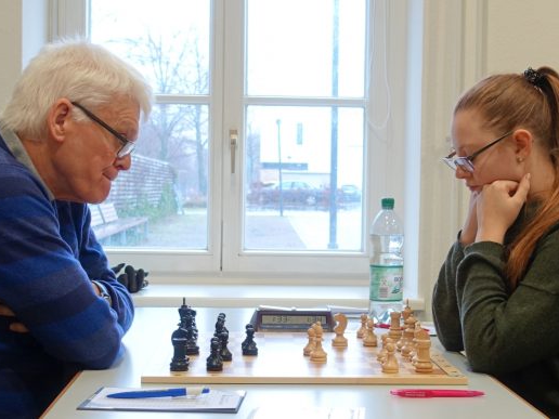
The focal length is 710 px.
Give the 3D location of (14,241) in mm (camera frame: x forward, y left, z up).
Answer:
(1403, 519, -64)

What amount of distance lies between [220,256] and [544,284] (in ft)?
5.84

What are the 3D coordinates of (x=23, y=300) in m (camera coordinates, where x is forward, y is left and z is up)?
(1.39, 0.50, -0.18)

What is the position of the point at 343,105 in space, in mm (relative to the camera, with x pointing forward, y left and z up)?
(3016, -275, 443)

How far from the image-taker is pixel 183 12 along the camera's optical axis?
3.02 metres

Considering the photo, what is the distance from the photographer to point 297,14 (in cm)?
304

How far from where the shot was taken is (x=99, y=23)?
120 inches

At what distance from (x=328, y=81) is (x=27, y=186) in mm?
1802

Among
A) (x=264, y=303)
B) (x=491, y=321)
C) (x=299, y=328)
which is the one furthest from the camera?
(x=264, y=303)

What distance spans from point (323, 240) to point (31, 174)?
1.70m

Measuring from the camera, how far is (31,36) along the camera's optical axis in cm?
275

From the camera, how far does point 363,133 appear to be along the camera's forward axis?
119 inches

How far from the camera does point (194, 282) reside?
2.99 metres

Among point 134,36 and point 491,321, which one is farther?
point 134,36

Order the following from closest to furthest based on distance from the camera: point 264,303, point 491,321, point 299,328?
1. point 491,321
2. point 299,328
3. point 264,303

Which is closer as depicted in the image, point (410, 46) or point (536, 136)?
point (536, 136)

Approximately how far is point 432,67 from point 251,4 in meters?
0.84

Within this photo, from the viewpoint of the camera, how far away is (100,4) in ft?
9.95

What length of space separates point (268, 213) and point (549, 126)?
1591 millimetres

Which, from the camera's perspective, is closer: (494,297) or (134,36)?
(494,297)

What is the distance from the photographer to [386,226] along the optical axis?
9.86ft

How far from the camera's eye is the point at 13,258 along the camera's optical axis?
1.40 m

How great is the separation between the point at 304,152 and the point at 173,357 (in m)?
1.76
